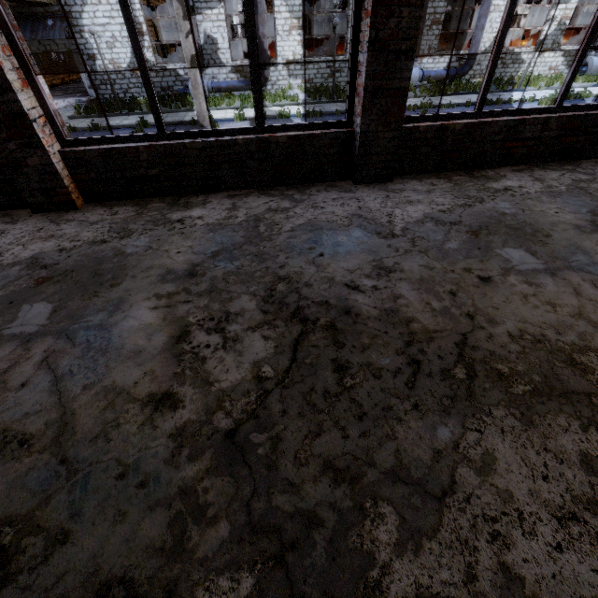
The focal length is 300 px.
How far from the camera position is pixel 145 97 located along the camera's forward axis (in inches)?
717

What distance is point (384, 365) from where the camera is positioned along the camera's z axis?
2053mm

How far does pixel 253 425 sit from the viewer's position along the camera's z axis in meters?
1.76

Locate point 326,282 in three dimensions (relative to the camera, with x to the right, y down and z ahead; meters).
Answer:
(0.25, -0.15, 2.76)

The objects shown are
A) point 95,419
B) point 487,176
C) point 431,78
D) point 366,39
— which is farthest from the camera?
point 431,78

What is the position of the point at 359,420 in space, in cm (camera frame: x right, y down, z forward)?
(36, 72, 177)

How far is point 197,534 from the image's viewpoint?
1.38 metres

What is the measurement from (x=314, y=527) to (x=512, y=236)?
3409 millimetres

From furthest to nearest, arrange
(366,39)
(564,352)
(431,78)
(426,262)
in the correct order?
(431,78), (366,39), (426,262), (564,352)

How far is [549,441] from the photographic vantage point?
5.41 ft

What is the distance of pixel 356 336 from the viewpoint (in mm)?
2256

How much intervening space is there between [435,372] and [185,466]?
1629 millimetres

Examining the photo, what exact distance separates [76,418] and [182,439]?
712 millimetres

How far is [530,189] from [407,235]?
2.36m

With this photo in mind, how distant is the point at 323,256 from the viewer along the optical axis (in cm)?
308

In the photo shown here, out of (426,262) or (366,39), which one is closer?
(426,262)

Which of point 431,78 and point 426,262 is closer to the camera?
point 426,262

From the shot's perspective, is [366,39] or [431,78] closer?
[366,39]

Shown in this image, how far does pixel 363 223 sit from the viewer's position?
3.58m

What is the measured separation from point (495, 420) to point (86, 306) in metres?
3.18

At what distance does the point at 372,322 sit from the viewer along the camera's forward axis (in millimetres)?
2359

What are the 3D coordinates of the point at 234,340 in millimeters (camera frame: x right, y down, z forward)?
(-484, 315, 2262)

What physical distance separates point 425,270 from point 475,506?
1.94 meters
